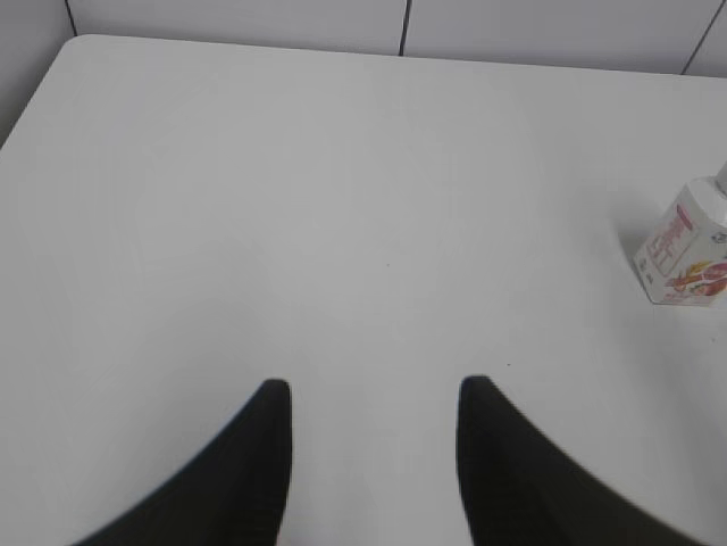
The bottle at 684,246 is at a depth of 41.5 cm.
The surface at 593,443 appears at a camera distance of 36.4 cm.
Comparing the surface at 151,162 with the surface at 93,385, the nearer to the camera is the surface at 93,385.
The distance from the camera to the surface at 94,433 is 34.5 cm.
